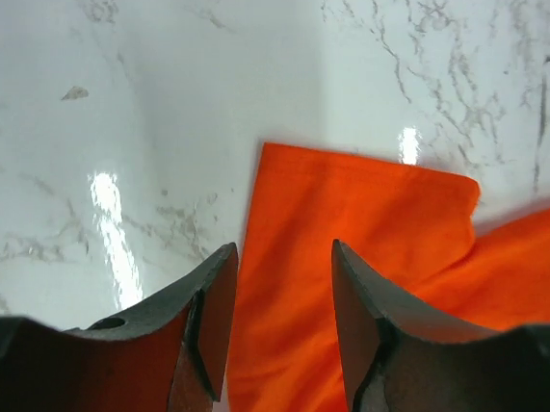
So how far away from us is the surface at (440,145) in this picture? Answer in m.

0.24 meters

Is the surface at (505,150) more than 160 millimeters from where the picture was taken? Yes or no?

yes

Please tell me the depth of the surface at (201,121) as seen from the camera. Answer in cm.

20 centimeters

